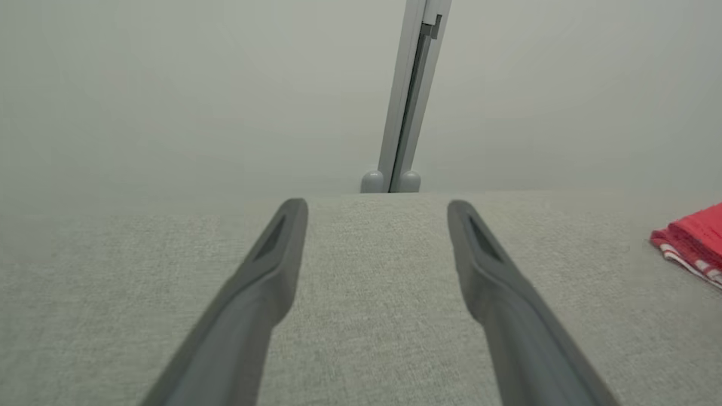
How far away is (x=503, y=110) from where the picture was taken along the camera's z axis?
2.075 feet

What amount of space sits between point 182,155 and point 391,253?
1.408ft

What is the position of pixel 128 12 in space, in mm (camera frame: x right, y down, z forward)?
(-286, -235, 452)

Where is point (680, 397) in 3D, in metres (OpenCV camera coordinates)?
(0.166, 0.102, 0.178)

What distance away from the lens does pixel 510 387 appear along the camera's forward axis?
0.216 feet

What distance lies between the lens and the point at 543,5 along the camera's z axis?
54.3cm

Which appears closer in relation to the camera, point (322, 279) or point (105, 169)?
point (322, 279)

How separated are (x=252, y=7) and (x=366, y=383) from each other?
0.47m

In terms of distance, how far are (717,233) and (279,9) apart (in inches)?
20.84

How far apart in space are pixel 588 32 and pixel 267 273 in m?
0.71

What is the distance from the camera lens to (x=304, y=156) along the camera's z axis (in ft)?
1.98

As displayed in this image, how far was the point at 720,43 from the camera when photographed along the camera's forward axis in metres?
0.64

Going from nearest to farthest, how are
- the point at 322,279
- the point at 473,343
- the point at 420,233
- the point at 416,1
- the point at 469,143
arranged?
1. the point at 473,343
2. the point at 322,279
3. the point at 420,233
4. the point at 416,1
5. the point at 469,143

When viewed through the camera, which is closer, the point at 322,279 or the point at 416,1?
the point at 322,279

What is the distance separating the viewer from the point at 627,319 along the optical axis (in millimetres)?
222

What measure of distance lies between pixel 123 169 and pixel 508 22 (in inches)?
24.60

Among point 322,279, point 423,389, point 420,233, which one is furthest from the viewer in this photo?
point 420,233

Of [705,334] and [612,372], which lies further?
[705,334]

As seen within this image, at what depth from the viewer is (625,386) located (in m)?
0.18

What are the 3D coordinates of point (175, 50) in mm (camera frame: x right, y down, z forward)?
(-242, -200, 485)

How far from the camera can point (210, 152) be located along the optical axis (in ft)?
1.87

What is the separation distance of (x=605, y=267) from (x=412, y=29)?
1.374 feet

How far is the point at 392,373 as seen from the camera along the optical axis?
18.1 cm
